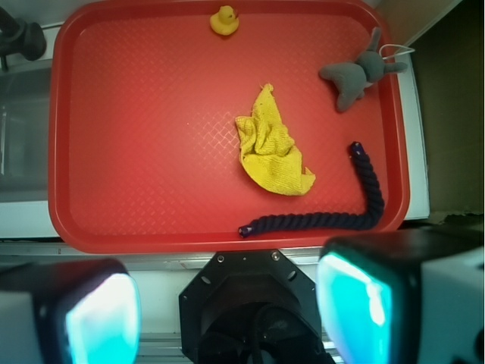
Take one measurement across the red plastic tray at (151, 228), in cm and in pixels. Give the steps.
Actual span ~ 40.4 cm
Opposite edges: (50, 126), (401, 126)
Span in the image = 401 - 50 = 351 px
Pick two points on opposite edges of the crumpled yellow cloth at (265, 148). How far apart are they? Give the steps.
Actual span ~ 5.9 cm
Opposite edges: (240, 161), (290, 137)
Span in the image = sqrt((290 - 240)**2 + (161 - 137)**2) = 55 px
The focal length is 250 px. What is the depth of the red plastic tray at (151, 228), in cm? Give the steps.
Distance from the camera = focal length * actual span / span in the image = 250 * 40.4 / 351 = 28.8 cm
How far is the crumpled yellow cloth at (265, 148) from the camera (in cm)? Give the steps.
Distance from the camera = focal length * actual span / span in the image = 250 * 5.9 / 55 = 26.8 cm
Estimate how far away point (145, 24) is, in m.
0.296
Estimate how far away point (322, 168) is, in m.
0.288
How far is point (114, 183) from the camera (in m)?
0.283
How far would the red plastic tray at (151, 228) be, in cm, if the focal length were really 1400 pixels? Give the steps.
Distance from the camera = focal length * actual span / span in the image = 1400 * 40.4 / 351 = 161.1 cm
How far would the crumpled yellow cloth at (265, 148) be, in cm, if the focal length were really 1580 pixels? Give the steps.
Distance from the camera = focal length * actual span / span in the image = 1580 * 5.9 / 55 = 169.5 cm
